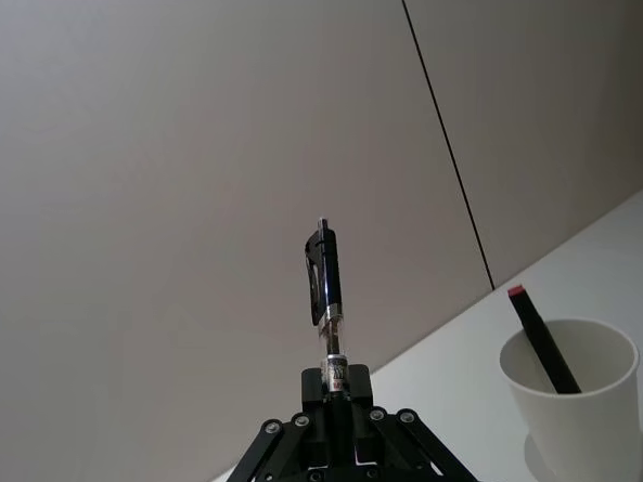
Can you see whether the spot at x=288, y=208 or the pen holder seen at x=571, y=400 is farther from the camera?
Between the spot at x=288, y=208 and the pen holder seen at x=571, y=400, the one lying at greater depth is the spot at x=288, y=208.
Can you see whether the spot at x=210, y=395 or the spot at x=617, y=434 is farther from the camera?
Between the spot at x=210, y=395 and the spot at x=617, y=434, the one lying at greater depth is the spot at x=210, y=395.
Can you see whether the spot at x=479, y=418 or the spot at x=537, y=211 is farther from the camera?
Between the spot at x=479, y=418 and the spot at x=537, y=211, the one lying at greater depth is the spot at x=537, y=211.
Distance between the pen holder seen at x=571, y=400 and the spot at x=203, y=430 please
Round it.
The estimated distance from the spot at x=203, y=430 to the pen holder seen at x=571, y=400 is 15 inches.
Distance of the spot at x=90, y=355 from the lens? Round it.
The range from the camera to the spot at x=90, y=355 is 17 inches.
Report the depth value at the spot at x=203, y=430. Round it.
The distance between the lens and the spot at x=203, y=430 is 19 inches.
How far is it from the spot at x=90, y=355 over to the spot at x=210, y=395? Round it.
The distance from the spot at x=90, y=355 to the spot at x=210, y=395 is 5 inches.
